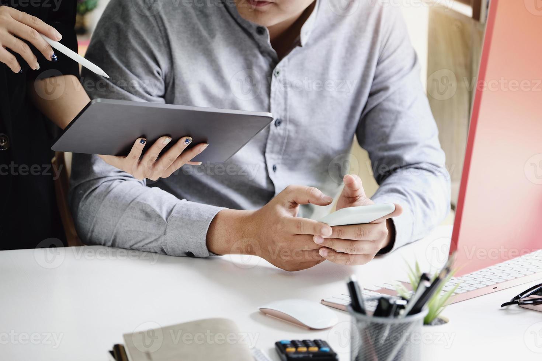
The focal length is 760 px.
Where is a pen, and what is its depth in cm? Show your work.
Pixel: (75, 56)
Edges: (40, 34), (108, 77)
Size in the image = √((108 − 40)² + (77 − 34)²) = 80 px
Real size ≈ 11.6 cm
Depth = focal length × real size ÷ size in the image = 760 × 11.6 ÷ 80 = 110.2 cm
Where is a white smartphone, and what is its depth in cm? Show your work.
Pixel: (358, 214)
Edges: (319, 221), (394, 207)
Size in the image = √((394 − 319)² + (221 − 207)²) = 76 px
Real size ≈ 10.0 cm
Depth = focal length × real size ÷ size in the image = 760 × 10.0 ÷ 76 = 100.0 cm
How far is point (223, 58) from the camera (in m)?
1.39
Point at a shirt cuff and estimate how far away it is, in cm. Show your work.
Pixel: (190, 229)
Edges: (178, 255), (200, 203)
Size in the image = √((200 − 178)² + (255 − 203)²) = 56 px
Real size ≈ 8.5 cm
Depth = focal length × real size ÷ size in the image = 760 × 8.5 ÷ 56 = 115.4 cm
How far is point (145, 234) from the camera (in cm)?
115.9
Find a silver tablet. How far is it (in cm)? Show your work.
Pixel: (156, 123)
Edges: (64, 130), (272, 120)
Size in the image = √((272 − 64)² + (130 − 120)²) = 208 px
Real size ≈ 29.3 cm
Depth = focal length × real size ÷ size in the image = 760 × 29.3 ÷ 208 = 107.1 cm
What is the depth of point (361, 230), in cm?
104.6
